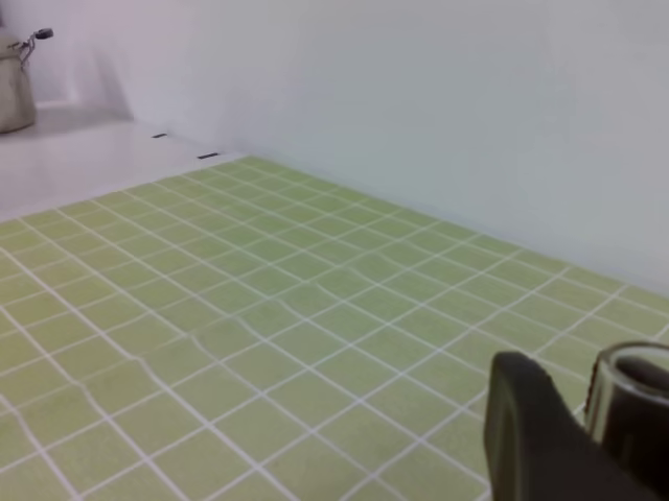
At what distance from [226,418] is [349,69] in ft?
1.456

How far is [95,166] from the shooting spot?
0.880 m

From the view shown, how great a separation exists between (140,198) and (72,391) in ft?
1.164

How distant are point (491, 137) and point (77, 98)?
951mm

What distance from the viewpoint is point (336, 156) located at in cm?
75.2

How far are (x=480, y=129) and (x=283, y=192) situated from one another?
0.784 ft

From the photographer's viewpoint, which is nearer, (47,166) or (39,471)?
(39,471)

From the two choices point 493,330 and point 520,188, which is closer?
point 493,330

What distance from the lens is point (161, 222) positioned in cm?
65.3

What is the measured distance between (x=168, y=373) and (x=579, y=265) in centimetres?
35.9

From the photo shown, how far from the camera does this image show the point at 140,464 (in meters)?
0.346

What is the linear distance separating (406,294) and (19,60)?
0.872m

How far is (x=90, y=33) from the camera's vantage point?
1.129 metres

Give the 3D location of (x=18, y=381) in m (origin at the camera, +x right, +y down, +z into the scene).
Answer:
(-0.197, 0.074, 0.415)

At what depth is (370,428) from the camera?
0.369m

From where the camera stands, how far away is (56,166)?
882 mm

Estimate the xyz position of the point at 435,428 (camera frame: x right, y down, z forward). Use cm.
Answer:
(6.5, 9.3, 36.9)

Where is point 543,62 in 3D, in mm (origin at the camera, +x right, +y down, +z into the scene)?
(180, -170, 527)

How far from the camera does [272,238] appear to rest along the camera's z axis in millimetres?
615

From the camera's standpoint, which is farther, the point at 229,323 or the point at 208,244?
the point at 208,244

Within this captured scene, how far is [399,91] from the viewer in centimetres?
64.8

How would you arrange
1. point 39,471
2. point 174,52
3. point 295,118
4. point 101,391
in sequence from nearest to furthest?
point 39,471 → point 101,391 → point 295,118 → point 174,52

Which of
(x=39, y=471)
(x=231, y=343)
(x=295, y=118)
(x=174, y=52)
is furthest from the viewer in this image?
(x=174, y=52)
